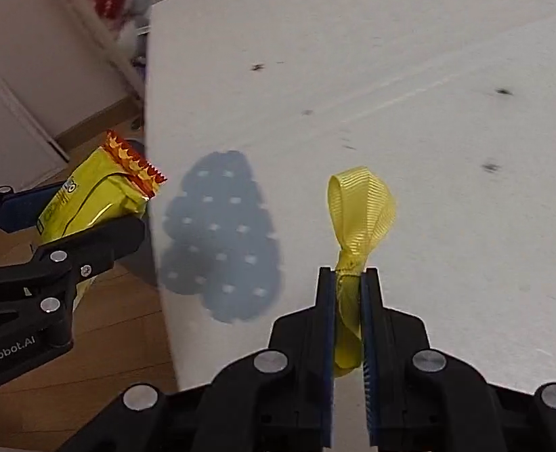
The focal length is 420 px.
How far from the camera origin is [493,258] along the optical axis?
0.266 m

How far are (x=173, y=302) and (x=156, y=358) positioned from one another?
636 millimetres

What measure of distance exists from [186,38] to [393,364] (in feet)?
1.714

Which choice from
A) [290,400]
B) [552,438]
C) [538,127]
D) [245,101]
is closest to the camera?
[552,438]

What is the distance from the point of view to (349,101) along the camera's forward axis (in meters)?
0.363

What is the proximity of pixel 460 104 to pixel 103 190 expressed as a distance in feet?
0.959

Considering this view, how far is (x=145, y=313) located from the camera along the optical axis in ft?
3.129

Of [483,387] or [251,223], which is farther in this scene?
[251,223]

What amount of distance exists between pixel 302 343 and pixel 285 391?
0.58 inches

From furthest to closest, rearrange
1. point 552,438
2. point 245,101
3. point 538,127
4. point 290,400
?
point 245,101
point 538,127
point 290,400
point 552,438

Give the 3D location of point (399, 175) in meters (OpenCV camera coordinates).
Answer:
(0.096, -0.040, 0.318)

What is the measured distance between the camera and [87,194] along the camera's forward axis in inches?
7.03

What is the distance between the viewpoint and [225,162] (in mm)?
380

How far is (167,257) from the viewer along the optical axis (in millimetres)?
359

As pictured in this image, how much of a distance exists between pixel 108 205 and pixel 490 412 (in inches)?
6.26

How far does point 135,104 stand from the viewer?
126.4cm

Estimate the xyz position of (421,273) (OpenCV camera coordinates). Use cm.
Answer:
(10.0, 3.5, 28.1)

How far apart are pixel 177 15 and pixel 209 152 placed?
289 mm

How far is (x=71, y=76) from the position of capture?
1.113 m

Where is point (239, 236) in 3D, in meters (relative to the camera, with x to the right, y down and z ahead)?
(-0.032, 0.009, 0.344)

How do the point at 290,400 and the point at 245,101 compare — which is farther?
the point at 245,101

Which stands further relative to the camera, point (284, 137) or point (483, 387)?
point (284, 137)

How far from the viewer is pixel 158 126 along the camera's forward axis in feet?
1.434
